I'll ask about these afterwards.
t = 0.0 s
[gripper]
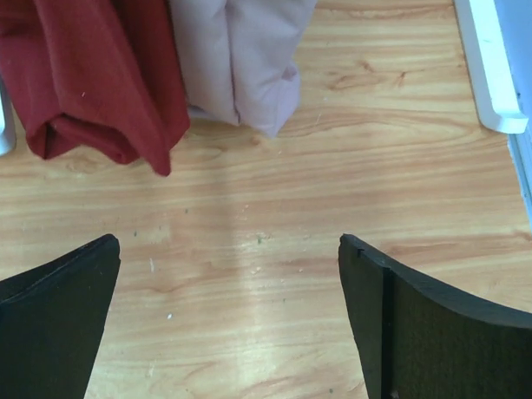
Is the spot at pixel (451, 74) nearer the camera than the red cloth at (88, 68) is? No.
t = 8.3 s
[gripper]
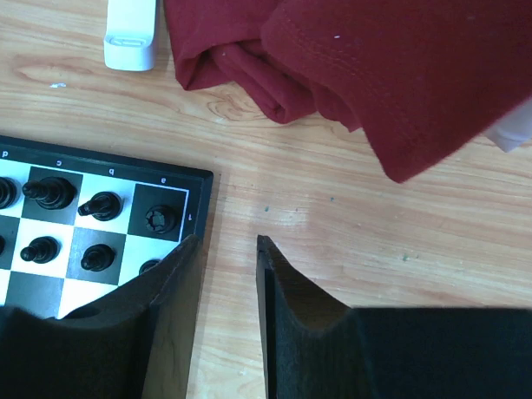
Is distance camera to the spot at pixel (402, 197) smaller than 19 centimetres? No.
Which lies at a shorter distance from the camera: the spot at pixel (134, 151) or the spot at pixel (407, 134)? The spot at pixel (407, 134).
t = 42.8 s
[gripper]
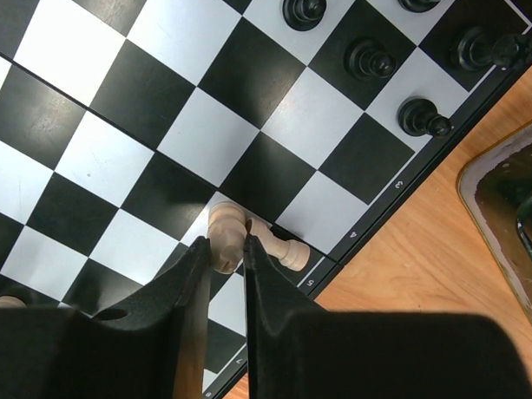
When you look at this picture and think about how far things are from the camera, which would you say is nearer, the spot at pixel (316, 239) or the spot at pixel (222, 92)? The spot at pixel (222, 92).
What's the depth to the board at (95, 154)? 15.3 centimetres.
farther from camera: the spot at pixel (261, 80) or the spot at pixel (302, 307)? The spot at pixel (261, 80).
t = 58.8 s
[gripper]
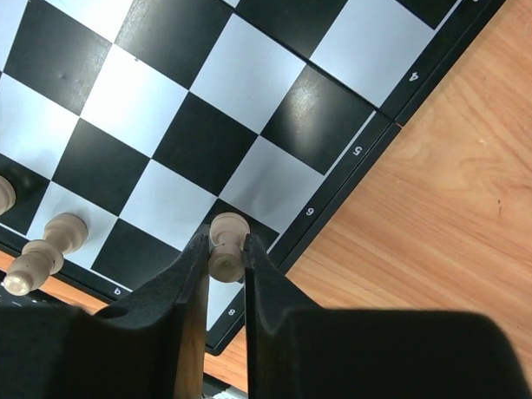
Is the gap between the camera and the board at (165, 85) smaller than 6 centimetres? No.
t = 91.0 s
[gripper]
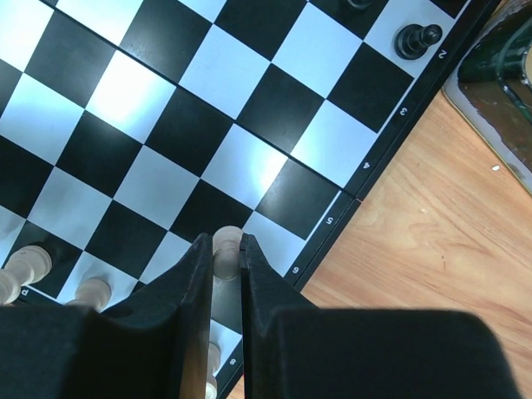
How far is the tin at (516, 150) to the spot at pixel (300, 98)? 11.4 centimetres.
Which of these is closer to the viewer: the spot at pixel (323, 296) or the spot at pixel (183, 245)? The spot at pixel (183, 245).
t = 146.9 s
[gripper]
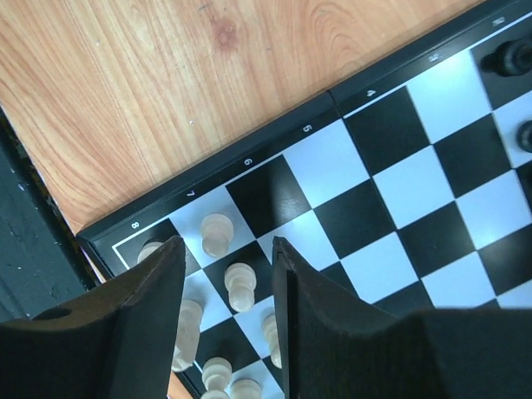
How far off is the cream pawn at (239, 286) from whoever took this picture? 18.2 centimetres.
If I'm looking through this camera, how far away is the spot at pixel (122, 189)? 18.9 centimetres.
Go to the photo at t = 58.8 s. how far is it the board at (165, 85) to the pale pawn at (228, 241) 6.3 centimetres.
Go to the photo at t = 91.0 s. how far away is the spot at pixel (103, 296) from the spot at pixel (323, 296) 12.2 centimetres.
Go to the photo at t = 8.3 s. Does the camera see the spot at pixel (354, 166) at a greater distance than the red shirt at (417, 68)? Yes.
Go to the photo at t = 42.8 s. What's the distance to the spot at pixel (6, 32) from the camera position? 13.1 centimetres.
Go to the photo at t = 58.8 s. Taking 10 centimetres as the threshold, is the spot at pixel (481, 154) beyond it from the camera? Yes.
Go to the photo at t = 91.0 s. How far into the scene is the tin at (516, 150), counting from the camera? 19.5 centimetres.
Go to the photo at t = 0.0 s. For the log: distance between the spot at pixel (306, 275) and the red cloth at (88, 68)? 23.2 centimetres.
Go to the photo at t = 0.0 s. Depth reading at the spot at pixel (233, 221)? 31.9 centimetres.
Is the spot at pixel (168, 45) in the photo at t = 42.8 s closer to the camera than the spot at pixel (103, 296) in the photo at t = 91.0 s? Yes.
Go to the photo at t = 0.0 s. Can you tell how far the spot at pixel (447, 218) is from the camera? 36.0 centimetres.
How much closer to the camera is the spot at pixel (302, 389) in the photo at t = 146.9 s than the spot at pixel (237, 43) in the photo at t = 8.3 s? 12.7 centimetres.
